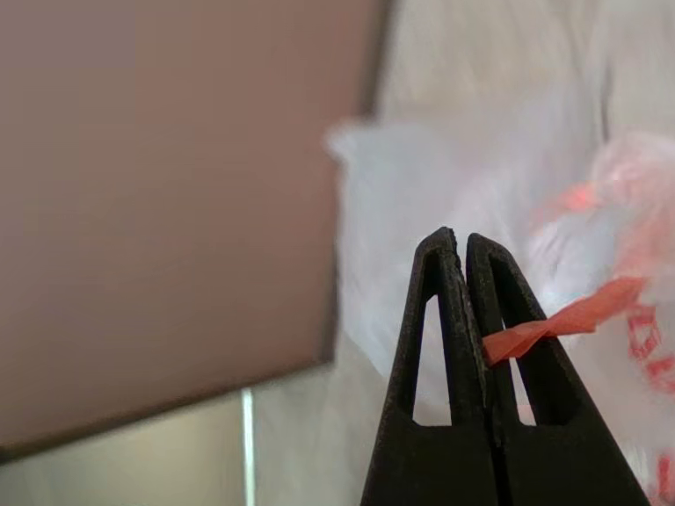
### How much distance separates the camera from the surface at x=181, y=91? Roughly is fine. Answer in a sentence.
The photo places the surface at x=181, y=91 at a depth of 67cm.

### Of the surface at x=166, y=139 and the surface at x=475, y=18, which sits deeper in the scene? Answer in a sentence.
Comparing how far the surface at x=166, y=139 and the surface at x=475, y=18 are from the camera, the farther is the surface at x=475, y=18.

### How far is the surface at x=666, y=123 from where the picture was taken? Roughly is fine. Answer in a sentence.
The surface at x=666, y=123 is at a depth of 60cm.

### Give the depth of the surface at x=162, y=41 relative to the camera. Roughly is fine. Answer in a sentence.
The surface at x=162, y=41 sits 64cm from the camera.

